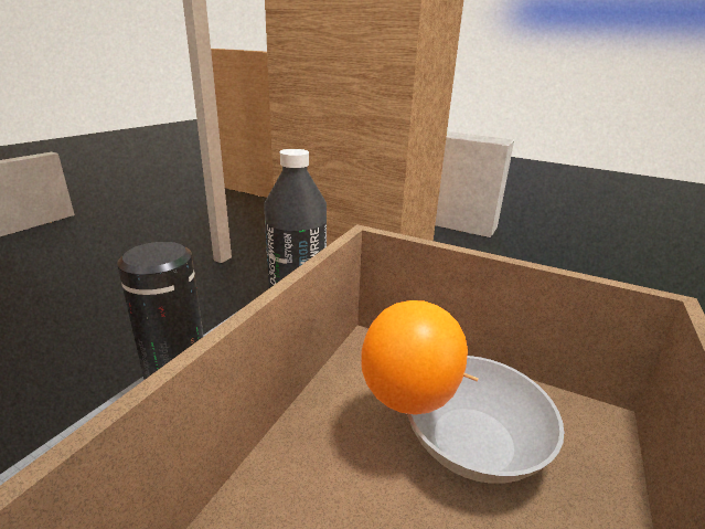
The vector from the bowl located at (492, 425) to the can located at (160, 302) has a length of eleven inches.
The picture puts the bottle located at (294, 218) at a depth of seventeen inches.
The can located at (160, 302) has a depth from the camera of thirteen inches.
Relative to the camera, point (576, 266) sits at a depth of eighty-two inches.
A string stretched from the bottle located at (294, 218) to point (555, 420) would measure twelve inches.
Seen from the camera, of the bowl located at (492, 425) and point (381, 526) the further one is the bowl located at (492, 425).
